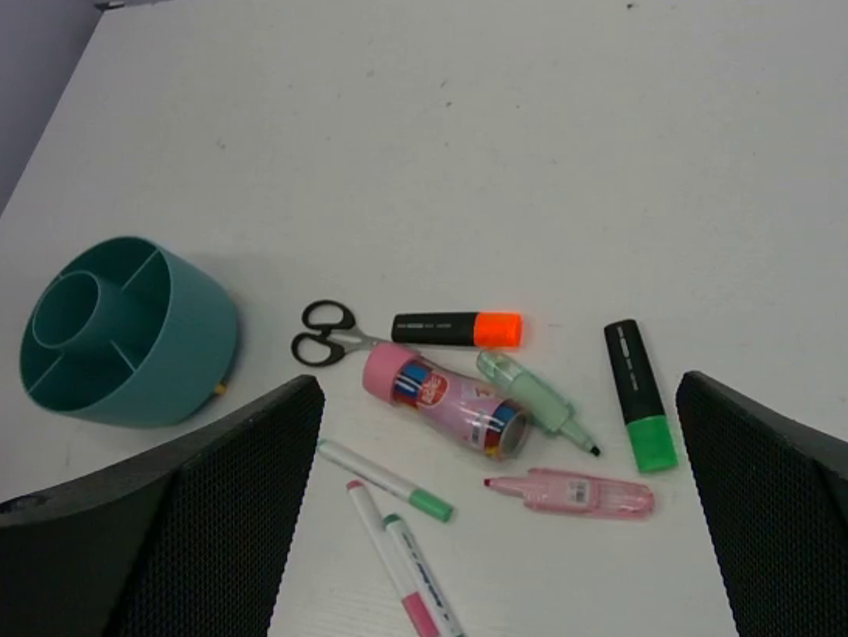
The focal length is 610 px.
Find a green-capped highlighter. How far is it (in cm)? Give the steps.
Pixel: (552, 410)
Opposite edges: (480, 353), (598, 449)
Apparent size = √((598 − 480)² + (449 − 353)²) = 152 px
Real size ≈ 11.2 cm
Distance = focal length × real size ÷ apparent size = 610 × 11.2 ÷ 152 = 44.9 cm
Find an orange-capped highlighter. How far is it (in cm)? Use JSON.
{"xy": [458, 328], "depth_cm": 46.6}
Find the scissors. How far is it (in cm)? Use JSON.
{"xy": [348, 337], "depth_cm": 51.0}
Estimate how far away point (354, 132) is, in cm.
60.2
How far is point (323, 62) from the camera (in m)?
0.657
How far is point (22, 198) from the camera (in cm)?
72.8
